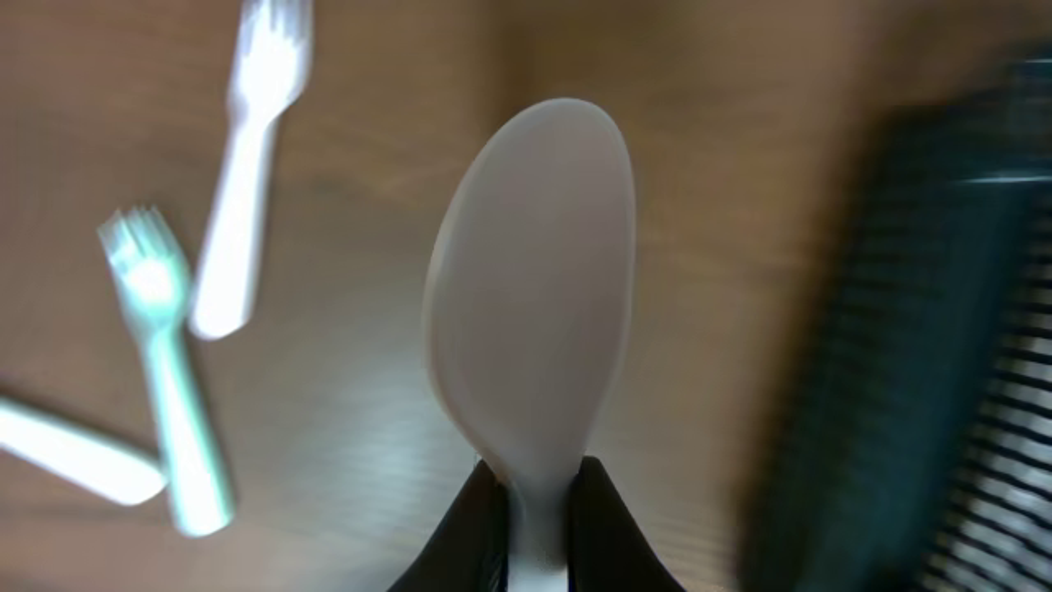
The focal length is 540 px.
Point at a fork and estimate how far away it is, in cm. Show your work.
Position in the image: (143, 255)
Edge pixels: (133, 210), (216, 530)
Span in the image = sqrt((216 - 133)**2 + (530 - 210)**2) = 331 px
Real span ~ 16.7 cm
Distance from the camera = focal length * real span / span in the image = 540 * 16.7 / 331 = 27.2 cm
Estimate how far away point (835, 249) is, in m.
0.290
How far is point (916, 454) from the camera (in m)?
0.301
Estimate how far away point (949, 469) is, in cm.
30.0
